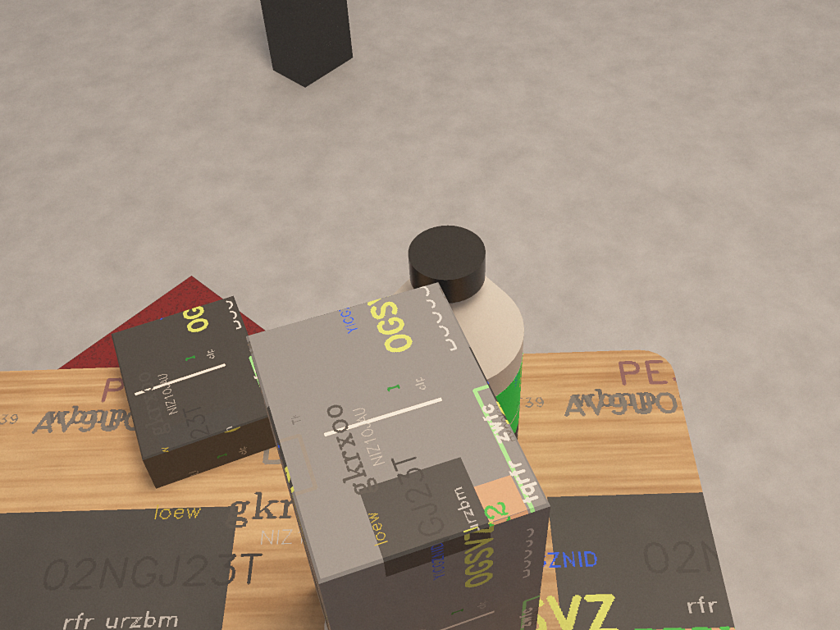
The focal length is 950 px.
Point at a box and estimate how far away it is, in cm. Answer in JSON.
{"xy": [403, 469], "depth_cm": 26.6}
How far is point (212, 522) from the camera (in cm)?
46.0
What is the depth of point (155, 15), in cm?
214.6
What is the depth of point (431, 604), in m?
0.276
